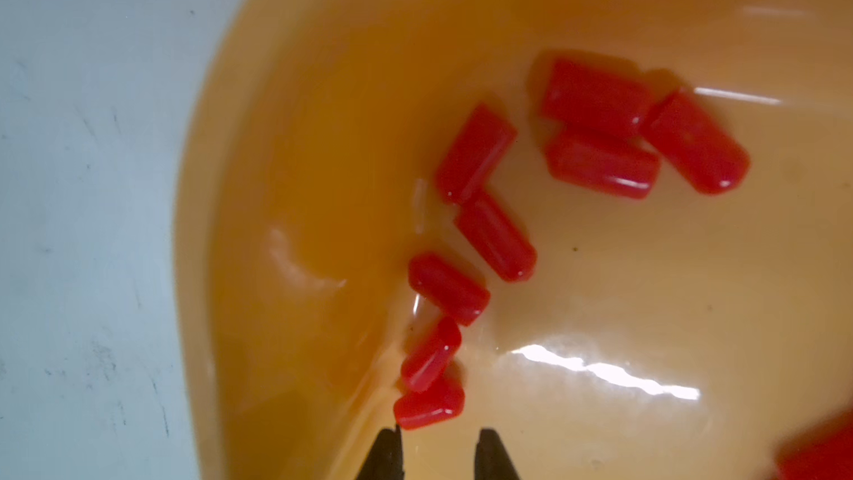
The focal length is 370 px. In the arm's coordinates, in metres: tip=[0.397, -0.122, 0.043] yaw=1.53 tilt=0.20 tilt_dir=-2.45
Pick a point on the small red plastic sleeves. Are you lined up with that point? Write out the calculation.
Small red plastic sleeves: at (427, 406)
Where the gripper would land: (450, 374)
Offset right in the image: about -0.007 m
Offset up in the image: about -0.010 m
Image right, in the arm's axes = (cos(yaw), sin(yaw)) = (cos(1.53), sin(1.53)) = (0.041, 0.999)
Image up, in the arm's axes = (-sin(yaw), cos(yaw)) = (-0.999, 0.041)
Move = offset right * image right + offset up * image up = -0.007 * (0.041, 0.999) + (-0.010) * (-0.999, 0.041) = (0.010, -0.007) m
New position = tip + move = (0.397, -0.122) + (0.010, -0.007) = (0.407, -0.129) m
Length of the move = sqrt(0.010^2 + (-0.007)^2) = 0.012 m
Lined up (within 0.02 m)? 0.012 < 0.02, so yes
